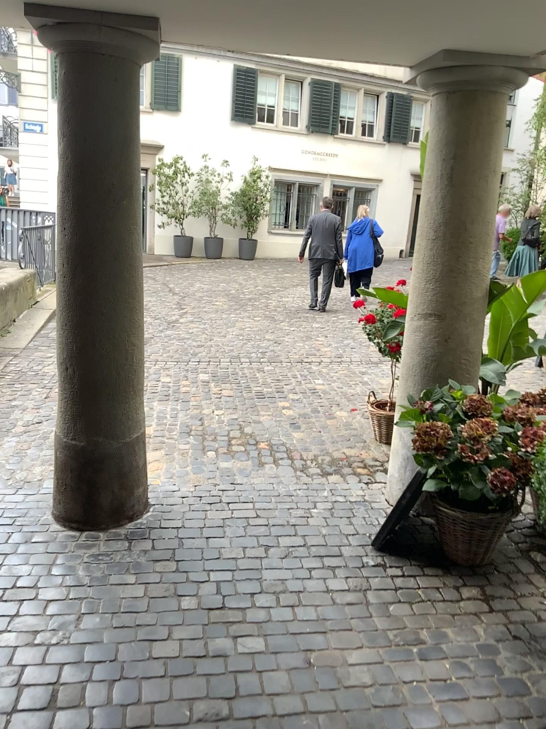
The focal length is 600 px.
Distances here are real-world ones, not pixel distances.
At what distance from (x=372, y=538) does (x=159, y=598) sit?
3.44 feet

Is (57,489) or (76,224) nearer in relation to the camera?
(76,224)

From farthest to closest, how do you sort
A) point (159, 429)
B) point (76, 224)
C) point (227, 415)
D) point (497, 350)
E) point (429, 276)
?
1. point (227, 415)
2. point (159, 429)
3. point (497, 350)
4. point (429, 276)
5. point (76, 224)

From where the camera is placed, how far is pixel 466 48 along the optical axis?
2.48 m

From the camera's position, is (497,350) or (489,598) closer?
(489,598)

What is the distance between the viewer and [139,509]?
2891 millimetres

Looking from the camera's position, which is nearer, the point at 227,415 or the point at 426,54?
the point at 426,54

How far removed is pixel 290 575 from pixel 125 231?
1614 mm

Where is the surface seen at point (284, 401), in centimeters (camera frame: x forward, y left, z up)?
(492, -10, -37)

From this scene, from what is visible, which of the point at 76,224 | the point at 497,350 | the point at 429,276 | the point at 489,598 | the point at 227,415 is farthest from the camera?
the point at 227,415

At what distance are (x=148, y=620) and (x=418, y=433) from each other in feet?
4.43

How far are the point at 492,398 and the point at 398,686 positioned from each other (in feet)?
4.50

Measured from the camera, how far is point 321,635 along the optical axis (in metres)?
2.15

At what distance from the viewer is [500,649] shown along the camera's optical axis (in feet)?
7.00

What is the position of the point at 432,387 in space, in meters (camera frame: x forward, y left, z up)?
(2.98, -0.79, -0.15)

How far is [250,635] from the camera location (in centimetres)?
213

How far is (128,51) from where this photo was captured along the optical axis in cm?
239

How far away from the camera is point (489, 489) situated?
2.46 meters

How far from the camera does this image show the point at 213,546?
8.84ft

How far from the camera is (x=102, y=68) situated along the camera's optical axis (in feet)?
7.94

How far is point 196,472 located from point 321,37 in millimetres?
2318

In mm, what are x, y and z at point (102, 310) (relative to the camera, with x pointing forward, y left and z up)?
(2627, 737, 200)

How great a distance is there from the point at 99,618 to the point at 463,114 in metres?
2.58
